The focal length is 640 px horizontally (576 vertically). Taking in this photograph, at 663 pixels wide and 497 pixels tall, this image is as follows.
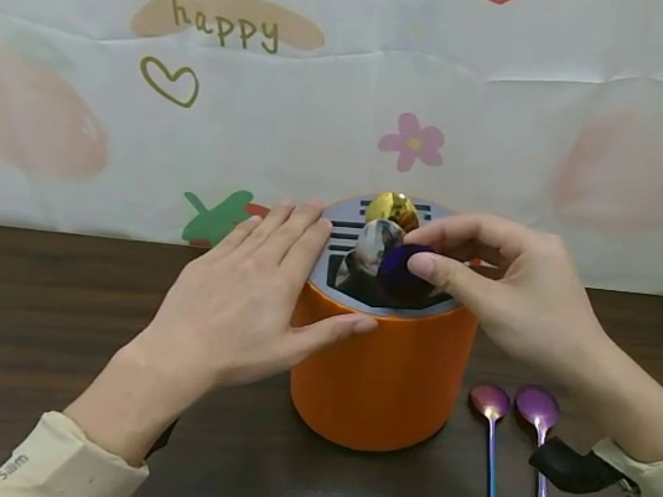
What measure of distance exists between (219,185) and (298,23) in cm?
22.3

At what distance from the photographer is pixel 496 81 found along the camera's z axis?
55.8 centimetres

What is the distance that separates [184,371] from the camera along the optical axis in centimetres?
38.1

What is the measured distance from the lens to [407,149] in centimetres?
66.9

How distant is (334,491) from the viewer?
21.16 inches

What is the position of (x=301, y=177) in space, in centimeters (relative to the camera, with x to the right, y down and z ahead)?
(-3.1, -8.2, 70.0)

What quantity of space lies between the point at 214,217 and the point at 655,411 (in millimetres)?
539

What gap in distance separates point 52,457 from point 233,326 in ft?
0.405

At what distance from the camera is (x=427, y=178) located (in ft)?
2.218

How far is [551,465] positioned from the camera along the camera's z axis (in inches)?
14.71

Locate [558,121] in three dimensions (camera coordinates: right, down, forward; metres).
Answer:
(0.214, -0.132, 0.596)

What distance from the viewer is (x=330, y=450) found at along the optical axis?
567 millimetres

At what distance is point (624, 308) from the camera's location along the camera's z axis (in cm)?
73.6

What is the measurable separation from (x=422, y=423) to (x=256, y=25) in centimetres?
39.6

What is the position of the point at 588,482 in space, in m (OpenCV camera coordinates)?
(0.156, 0.158, 0.359)

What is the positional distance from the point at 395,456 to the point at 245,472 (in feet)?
0.441

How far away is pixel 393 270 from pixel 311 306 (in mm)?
74

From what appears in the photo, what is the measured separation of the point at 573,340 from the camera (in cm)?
33.6
